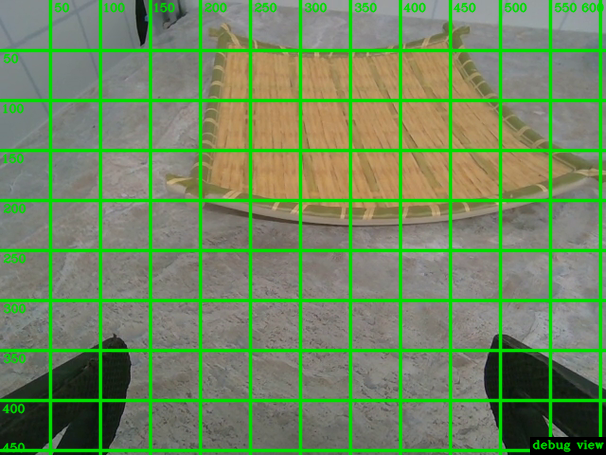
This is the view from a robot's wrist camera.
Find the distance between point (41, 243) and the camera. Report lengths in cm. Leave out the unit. 18.2
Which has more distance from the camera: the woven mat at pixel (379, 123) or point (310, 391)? woven mat at pixel (379, 123)
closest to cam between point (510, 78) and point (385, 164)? point (385, 164)
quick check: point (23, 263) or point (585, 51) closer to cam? point (23, 263)
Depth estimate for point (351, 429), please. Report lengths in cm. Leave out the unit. 12.6
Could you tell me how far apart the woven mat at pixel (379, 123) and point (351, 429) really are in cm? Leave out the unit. 19.4
